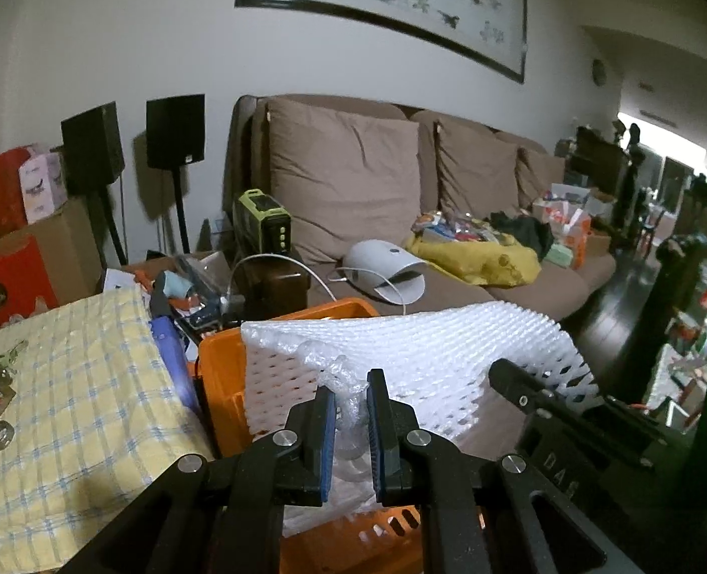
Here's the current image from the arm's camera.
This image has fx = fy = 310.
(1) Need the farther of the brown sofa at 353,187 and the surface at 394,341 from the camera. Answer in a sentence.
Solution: The brown sofa at 353,187 lies farther out.
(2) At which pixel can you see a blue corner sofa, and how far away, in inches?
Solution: This photo doesn't show any blue corner sofa.
